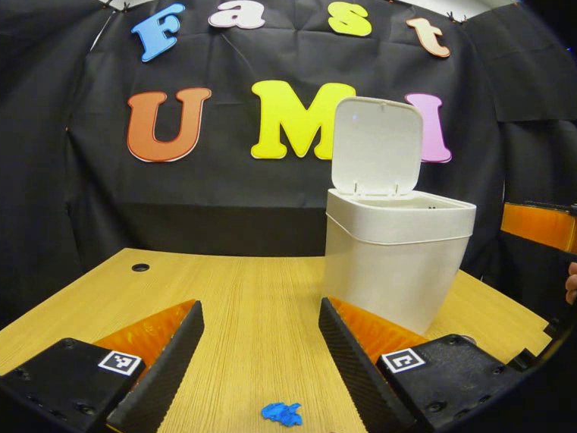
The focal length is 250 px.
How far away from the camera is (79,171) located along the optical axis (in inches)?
22.55

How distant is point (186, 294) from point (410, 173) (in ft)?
1.722

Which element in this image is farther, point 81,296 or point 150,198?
point 150,198

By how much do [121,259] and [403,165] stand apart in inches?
29.65

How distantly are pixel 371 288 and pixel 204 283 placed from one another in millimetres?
397

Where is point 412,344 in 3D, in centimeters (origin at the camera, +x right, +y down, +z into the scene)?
(5.9, 6.8, 8.7)

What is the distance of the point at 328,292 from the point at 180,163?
0.565m

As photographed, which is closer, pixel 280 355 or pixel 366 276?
pixel 366 276

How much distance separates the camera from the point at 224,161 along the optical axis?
0.663m

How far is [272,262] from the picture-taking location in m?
0.660

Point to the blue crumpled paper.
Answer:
(281, 415)

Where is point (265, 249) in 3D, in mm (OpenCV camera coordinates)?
(-66, 110, 708)

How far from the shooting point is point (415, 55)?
25.78 inches

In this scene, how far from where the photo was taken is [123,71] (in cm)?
54.6

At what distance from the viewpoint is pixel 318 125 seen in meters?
0.684

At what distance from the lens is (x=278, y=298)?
19.04 inches

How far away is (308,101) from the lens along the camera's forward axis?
67.1 cm

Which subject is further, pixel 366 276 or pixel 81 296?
pixel 81 296
